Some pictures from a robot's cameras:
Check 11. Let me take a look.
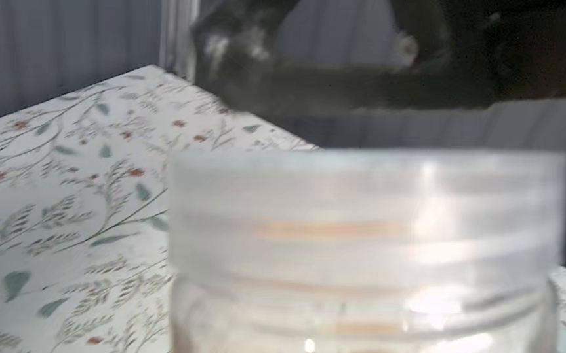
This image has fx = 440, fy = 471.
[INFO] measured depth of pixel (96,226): 46.9 centimetres
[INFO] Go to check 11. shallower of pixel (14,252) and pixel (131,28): pixel (14,252)
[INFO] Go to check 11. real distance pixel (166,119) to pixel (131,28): 15.6 centimetres
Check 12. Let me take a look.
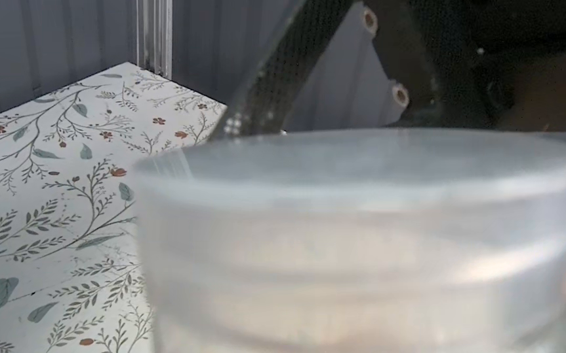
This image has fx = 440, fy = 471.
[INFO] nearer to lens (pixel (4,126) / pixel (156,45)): pixel (4,126)
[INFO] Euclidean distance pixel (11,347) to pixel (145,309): 9.5 centimetres
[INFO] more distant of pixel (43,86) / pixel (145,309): pixel (43,86)
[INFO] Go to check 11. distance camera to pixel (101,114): 61.9 centimetres
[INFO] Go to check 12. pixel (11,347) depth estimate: 37.3 centimetres
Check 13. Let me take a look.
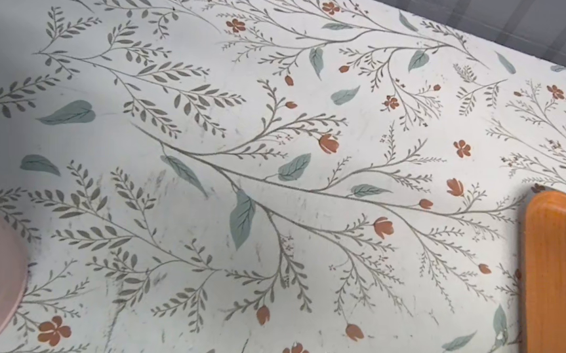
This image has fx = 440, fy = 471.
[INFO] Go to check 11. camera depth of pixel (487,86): 10.3 centimetres
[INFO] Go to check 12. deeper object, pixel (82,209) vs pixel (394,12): pixel (82,209)
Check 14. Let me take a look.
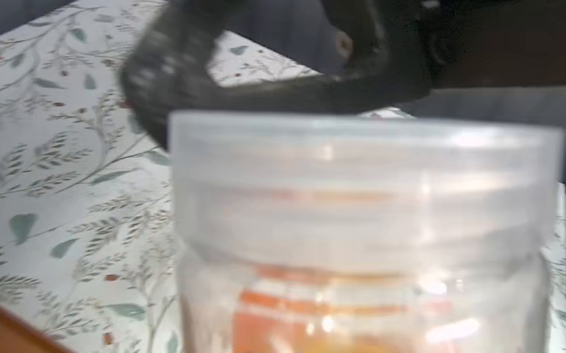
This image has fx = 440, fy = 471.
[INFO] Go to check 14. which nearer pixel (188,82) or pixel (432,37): pixel (188,82)
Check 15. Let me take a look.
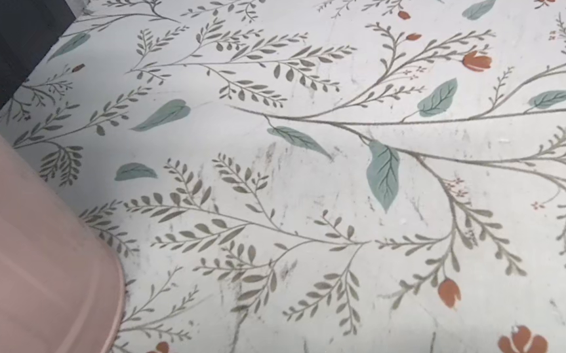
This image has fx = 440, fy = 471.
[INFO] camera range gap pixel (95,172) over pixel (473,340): 10.2 centimetres
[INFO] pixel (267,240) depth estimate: 18.9 centimetres
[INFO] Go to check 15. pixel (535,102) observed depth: 19.8 centimetres
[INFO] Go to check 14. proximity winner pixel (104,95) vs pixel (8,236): pixel (8,236)
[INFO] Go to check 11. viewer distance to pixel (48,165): 52.6 centimetres
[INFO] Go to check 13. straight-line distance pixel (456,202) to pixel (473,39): 18.7 centimetres
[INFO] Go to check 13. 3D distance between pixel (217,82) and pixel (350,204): 13.4 centimetres
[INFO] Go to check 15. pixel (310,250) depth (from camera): 18.0 centimetres
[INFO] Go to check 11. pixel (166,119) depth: 64.2 centimetres
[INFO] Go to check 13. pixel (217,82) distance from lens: 34.8 centimetres
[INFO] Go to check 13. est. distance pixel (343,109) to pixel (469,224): 13.0 centimetres
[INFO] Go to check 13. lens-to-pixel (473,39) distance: 42.2 centimetres
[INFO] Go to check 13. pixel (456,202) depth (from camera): 32.3 centimetres
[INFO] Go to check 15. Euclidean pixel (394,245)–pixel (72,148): 18.3 centimetres
